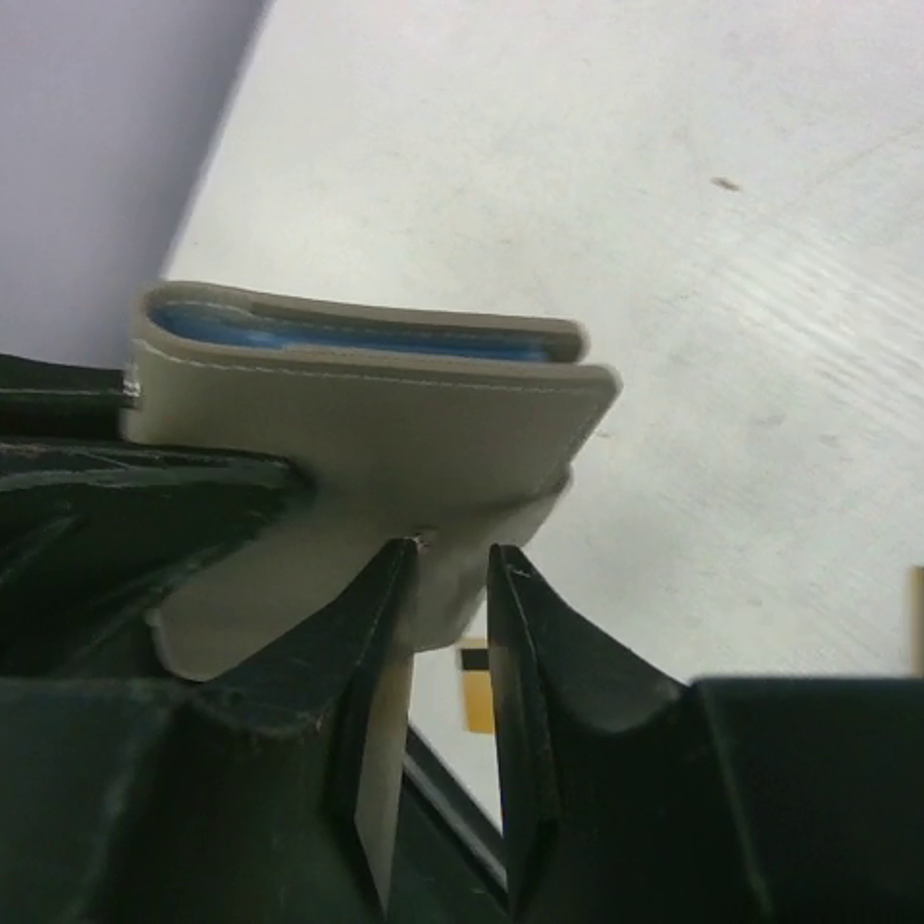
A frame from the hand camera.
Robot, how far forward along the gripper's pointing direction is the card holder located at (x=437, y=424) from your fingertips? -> For the fingertips to be even with the card holder located at (x=437, y=424), the arm must advance 0.5 cm.
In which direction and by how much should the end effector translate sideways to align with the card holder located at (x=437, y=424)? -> Lining my fingers up with the card holder located at (x=437, y=424) takes a sideways move of 0.2 cm to the left.
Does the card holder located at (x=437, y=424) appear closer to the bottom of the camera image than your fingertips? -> No.
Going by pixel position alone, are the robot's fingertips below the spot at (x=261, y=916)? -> No.
